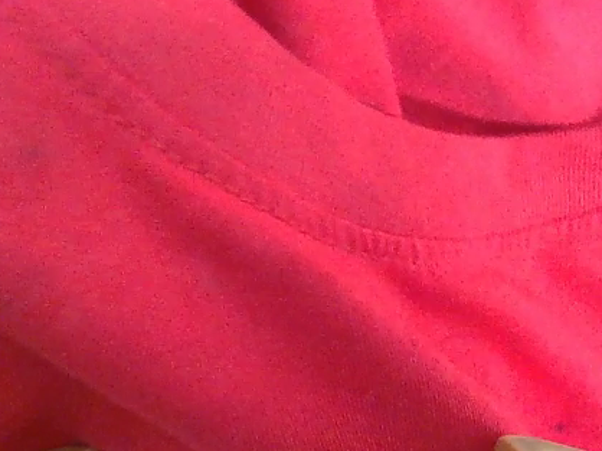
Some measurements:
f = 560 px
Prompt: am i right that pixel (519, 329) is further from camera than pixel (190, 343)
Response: yes

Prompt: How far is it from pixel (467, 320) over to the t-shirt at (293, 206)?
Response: 4.3 cm

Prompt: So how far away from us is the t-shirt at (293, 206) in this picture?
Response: 9.0 cm

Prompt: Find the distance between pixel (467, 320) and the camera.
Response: 10.7 cm

